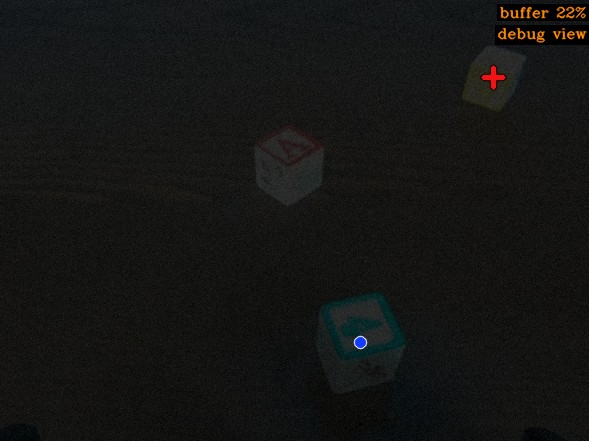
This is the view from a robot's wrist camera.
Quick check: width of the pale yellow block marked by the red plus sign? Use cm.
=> 3.4 centimetres
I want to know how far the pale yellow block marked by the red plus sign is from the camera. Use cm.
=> 35.3 centimetres
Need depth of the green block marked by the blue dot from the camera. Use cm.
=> 21.1 centimetres
